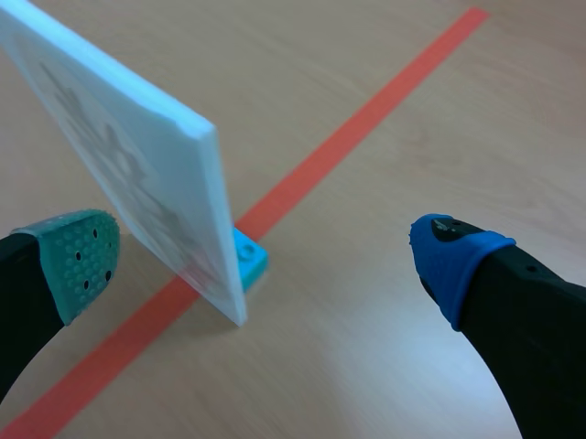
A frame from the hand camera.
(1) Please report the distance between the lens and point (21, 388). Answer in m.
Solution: 0.181 meters or so.
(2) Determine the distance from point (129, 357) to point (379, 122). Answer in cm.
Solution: I'd say 23.2 centimeters.
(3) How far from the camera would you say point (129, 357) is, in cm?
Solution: It's roughly 19.0 centimeters from the lens.
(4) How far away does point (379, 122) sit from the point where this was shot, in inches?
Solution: About 11.0 inches.
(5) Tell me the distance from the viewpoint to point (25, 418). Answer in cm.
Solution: Somewhere near 17.4 centimeters.
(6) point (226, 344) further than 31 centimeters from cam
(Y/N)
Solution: N.
